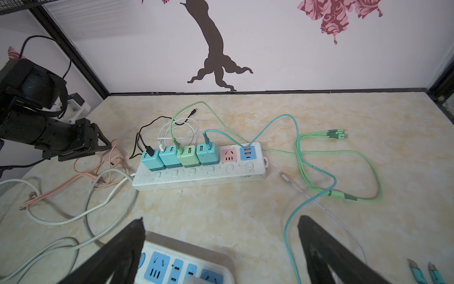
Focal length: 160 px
Along the horizontal axis, is the end effector left of the long power strip seen at (x=198, y=178)? (Y/N)
N
What lateral direction in this image must the free pink socket seen at (x=229, y=155) travel to become aligned with the gripper?
left
moving the gripper 9 centimeters forward: do the fingertips end up past the long power strip seen at (x=198, y=178)? (Y/N)
N
